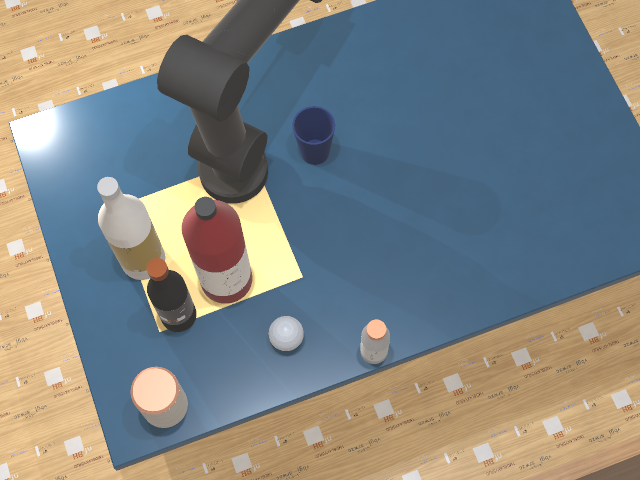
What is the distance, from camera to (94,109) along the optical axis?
194.3 centimetres

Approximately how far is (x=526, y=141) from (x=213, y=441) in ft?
3.324

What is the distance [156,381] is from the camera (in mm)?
1647

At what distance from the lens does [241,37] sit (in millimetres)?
1558

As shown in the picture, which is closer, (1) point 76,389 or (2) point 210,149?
(2) point 210,149

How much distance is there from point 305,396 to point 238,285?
0.687 ft

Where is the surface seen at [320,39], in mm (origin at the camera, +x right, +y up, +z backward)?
(1, 368, -1988)

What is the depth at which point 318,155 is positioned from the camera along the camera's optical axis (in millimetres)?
1851

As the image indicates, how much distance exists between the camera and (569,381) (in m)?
2.464

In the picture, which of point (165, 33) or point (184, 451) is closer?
point (184, 451)

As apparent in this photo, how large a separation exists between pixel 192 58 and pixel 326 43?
0.525 meters

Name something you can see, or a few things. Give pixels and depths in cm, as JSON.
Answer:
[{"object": "bottle", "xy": [128, 229], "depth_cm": 163.6}]

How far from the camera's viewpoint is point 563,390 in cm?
245.7

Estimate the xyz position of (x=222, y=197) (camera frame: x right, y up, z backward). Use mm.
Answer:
(-166, 72, -1846)

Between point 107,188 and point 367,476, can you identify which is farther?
point 367,476

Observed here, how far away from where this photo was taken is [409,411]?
2445mm

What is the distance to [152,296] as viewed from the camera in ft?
5.418

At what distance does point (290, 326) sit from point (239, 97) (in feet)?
1.270
